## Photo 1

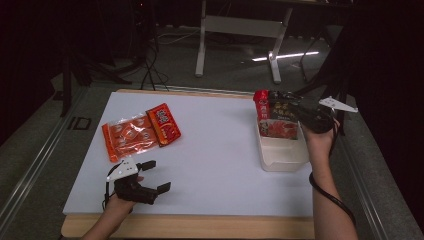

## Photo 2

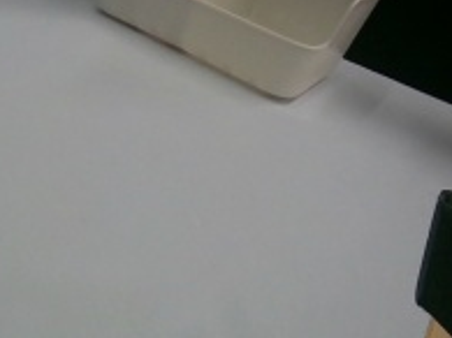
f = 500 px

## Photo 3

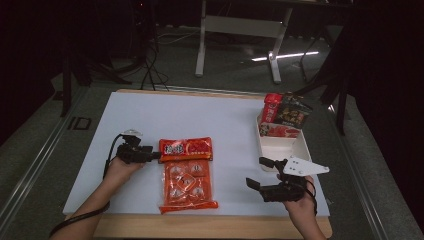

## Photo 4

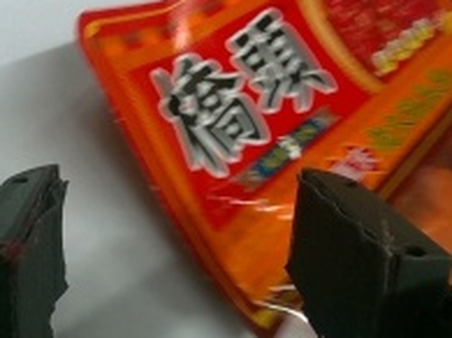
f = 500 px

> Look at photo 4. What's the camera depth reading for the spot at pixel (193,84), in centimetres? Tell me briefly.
Approximately 14.2 cm.
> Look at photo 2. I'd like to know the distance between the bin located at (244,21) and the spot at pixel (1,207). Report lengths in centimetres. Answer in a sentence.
It's about 25.3 cm.
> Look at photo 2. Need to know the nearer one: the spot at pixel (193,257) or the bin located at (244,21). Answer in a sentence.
The spot at pixel (193,257) is in front.
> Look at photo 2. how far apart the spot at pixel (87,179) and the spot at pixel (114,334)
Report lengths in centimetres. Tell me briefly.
Looks like 9.9 cm.
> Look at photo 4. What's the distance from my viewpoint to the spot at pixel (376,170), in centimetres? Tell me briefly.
Looks like 16.0 cm.
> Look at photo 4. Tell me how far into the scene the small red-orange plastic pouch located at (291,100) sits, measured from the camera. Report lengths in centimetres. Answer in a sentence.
It's 15.9 cm away.
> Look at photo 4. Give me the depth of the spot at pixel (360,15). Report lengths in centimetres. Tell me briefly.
19.4 cm, roughly.
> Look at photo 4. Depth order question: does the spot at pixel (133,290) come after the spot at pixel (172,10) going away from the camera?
No.
